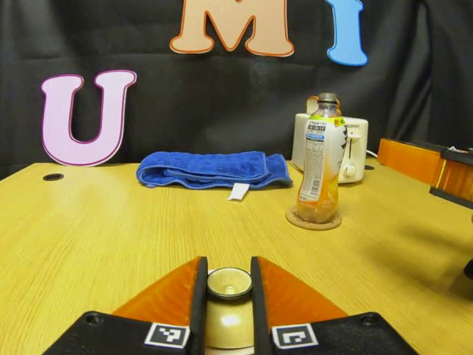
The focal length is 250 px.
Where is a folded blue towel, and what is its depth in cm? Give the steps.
Location: (212, 169)
Edges: (136, 170), (286, 170)
Apparent span = 286 - 136 = 150 px
Real span ≈ 32.3 cm
Distance = focal length × real span / apparent span = 250 × 32.3 / 150 = 53.8 cm
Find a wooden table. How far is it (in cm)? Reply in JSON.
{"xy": [43, 234], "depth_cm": 25.0}
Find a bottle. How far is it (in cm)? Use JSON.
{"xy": [320, 167], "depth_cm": 31.1}
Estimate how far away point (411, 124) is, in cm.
67.5
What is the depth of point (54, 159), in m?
0.59
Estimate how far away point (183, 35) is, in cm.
58.2
